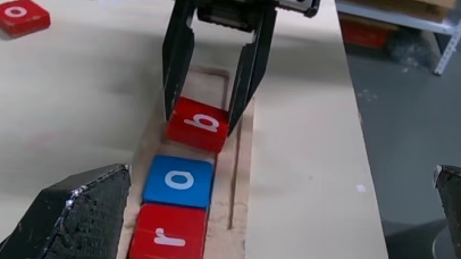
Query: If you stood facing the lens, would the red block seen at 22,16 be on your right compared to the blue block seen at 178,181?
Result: Yes.
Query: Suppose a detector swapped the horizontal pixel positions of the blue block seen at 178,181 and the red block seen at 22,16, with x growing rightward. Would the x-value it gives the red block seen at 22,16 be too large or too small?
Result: Too large.
